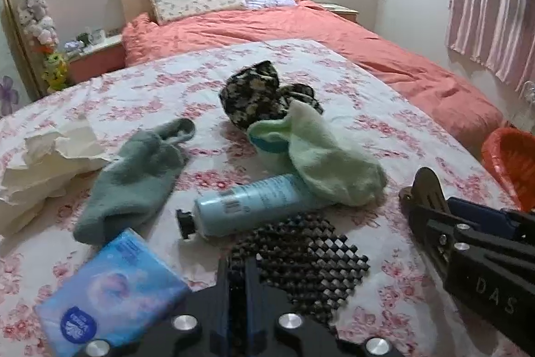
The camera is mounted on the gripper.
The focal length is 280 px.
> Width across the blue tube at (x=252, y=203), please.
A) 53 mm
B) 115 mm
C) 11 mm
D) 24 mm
D) 24 mm
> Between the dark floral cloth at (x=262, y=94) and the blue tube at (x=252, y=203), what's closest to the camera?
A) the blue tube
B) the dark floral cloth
A) the blue tube
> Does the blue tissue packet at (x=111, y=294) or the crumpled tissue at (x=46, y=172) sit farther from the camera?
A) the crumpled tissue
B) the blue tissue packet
A) the crumpled tissue
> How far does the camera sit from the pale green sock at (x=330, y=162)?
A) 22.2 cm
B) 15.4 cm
B) 15.4 cm
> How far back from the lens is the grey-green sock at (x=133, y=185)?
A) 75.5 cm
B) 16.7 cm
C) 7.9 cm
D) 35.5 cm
B) 16.7 cm
